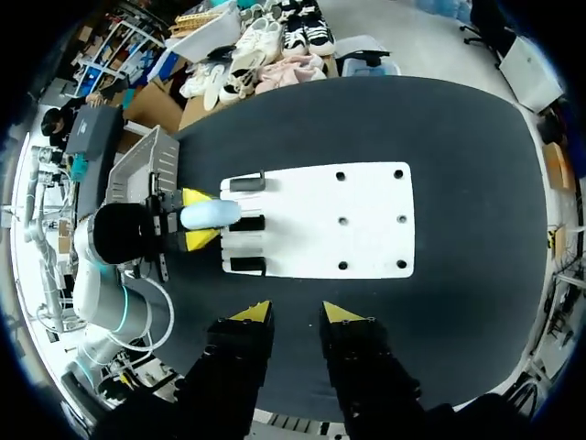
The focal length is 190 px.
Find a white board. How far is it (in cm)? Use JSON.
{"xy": [354, 220], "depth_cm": 24.8}
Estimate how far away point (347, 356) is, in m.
0.07
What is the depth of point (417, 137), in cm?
22.5
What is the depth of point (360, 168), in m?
0.24
